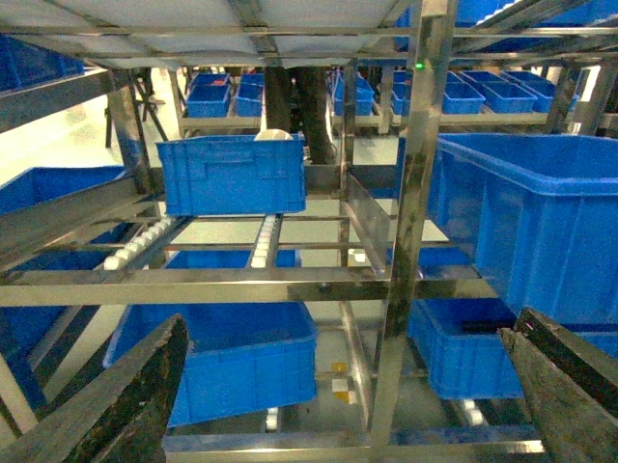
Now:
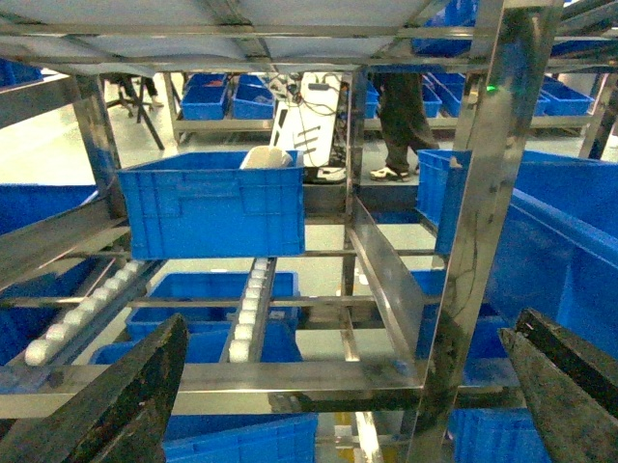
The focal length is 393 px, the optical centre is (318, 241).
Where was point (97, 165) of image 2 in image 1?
[126, 149]
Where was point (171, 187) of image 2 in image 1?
[199, 155]
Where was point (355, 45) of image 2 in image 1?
[344, 42]
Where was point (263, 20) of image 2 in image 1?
[275, 23]
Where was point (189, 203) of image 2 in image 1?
[213, 168]
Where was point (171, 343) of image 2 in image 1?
on the gripper
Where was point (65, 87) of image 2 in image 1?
[103, 79]
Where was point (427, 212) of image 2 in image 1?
hidden
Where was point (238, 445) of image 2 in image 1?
[253, 356]
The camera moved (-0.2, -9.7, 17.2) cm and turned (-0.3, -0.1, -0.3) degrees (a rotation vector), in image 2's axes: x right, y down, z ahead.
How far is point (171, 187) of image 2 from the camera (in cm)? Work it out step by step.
In image 1: (199, 155)
Lens distortion: small
Corrected for the turn = (199, 155) rotated by (0.3, 0.1, 0.3) degrees = (200, 152)
Parallax in y = 152 - 187 = -35 px
Pixels from centre = 152 - 241 = -89 px
Depth = (focal length × move down - pixels from centre × move ahead) / parallax = (393 × (-9.7) - (-89) × 17.2) / (-35) = (-3812.1 - (-1530.8)) / (-35) = -2281.3 / (-35) = 65.2 cm
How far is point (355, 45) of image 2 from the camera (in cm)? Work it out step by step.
In image 1: (344, 42)
Lens distortion: small
Corrected for the turn = (344, 42) rotated by (0.3, 0.1, 0.3) degrees = (346, 40)
Parallax in x = 346 - 355 = -9 px, too small to triangulate
Depth ≈ 58.9 cm
